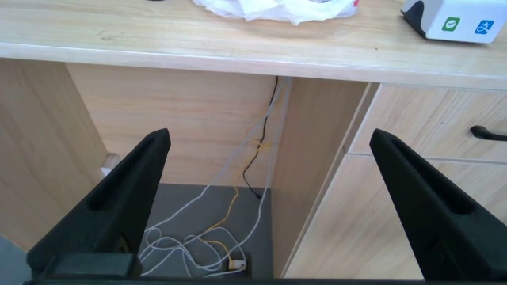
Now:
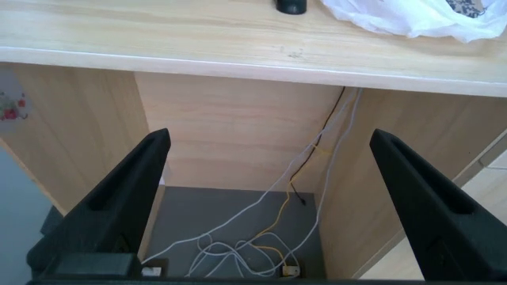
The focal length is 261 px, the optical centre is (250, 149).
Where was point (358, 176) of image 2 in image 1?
[288, 168]
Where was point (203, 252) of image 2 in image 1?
[150, 247]
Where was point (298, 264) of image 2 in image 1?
[244, 258]
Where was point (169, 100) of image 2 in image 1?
[107, 94]
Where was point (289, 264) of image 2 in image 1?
[235, 258]
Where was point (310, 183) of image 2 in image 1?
[264, 178]
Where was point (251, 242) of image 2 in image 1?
[200, 237]
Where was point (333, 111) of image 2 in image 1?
[270, 104]
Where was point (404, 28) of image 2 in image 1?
[241, 10]
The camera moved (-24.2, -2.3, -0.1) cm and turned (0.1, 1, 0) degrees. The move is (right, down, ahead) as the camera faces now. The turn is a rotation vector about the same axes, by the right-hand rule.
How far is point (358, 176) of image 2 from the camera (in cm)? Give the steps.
Match in image 1: (288, 168)
Lens distortion: small
Corrected for the turn = (288, 168) rotated by (-0.1, -1, 0) degrees = (283, 168)
Disparity in x = 283 - 358 = -75 px
Pixels from centre = 283 - 250 = 33 px
Depth = (focal length · move right - pixels from centre · move ahead) / disparity = (261 · (-24.2) - 33 · (-0.1)) / (-75) = (-6316.2 - (-3.3)) / (-75) = -6312.9 / (-75) = 84.2 cm
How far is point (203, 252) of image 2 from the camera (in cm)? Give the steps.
Match in image 1: (150, 247)
Lens distortion: small
Corrected for the turn = (150, 247) rotated by (-0.1, -1, 0) degrees = (145, 248)
Disparity in x = 145 - 203 = -58 px
Pixels from centre = 145 - 250 = -105 px
Depth = (focal length · move right - pixels from centre · move ahead) / disparity = (261 · (-24.2) - (-105) · (-0.1)) / (-58) = (-6316.2 - 10.5) / (-58) = -6326.7 / (-58) = 109.1 cm
